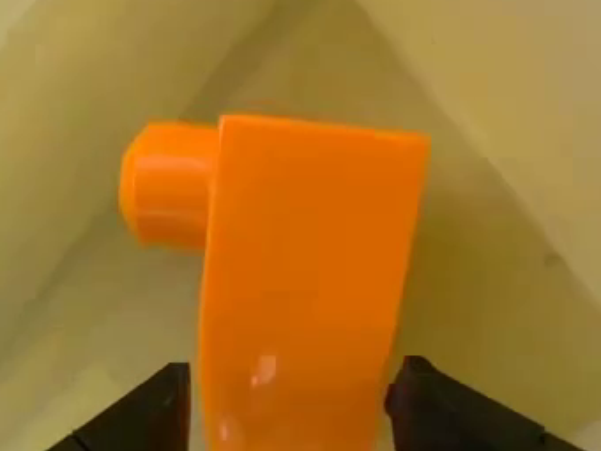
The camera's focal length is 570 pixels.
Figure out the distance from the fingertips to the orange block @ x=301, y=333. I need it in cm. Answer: Around 1.3 centimetres
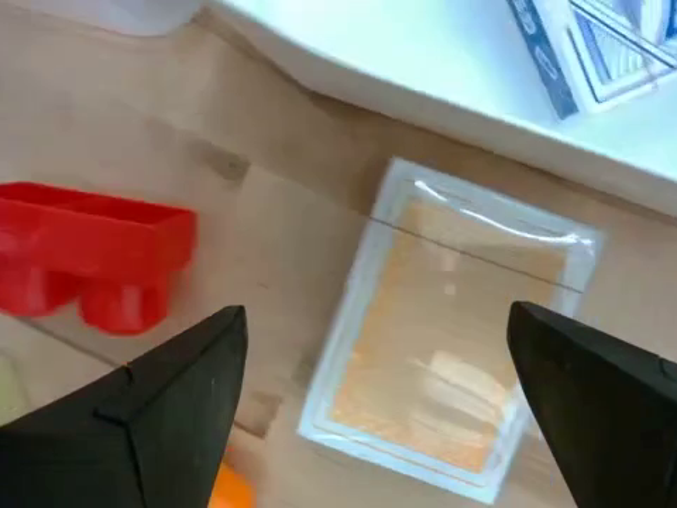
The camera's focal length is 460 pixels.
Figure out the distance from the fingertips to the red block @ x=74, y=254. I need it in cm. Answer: Around 9.0 centimetres
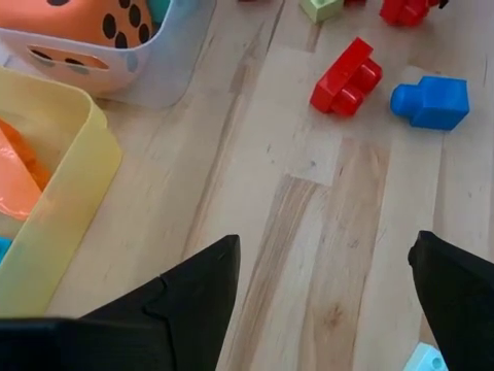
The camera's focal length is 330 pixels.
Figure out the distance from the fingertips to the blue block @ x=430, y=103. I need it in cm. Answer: Around 21.0 centimetres
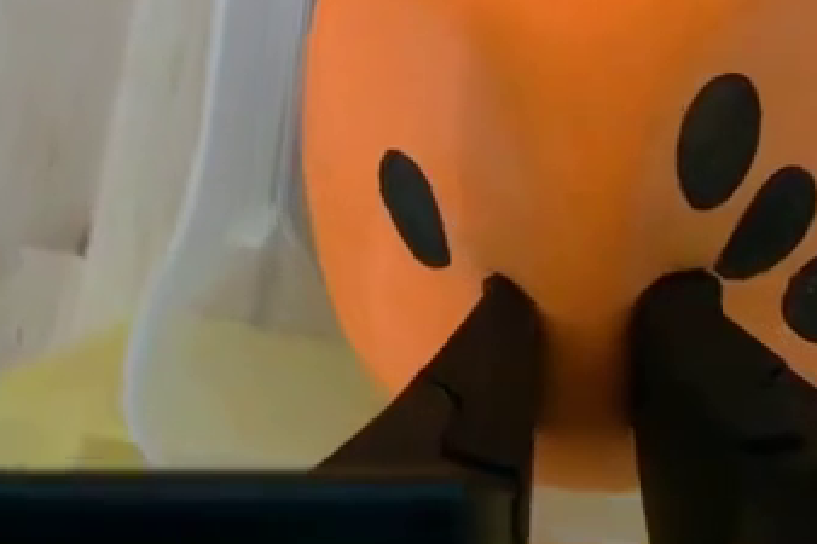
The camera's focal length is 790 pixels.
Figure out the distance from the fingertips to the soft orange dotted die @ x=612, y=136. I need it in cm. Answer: Around 3.4 centimetres
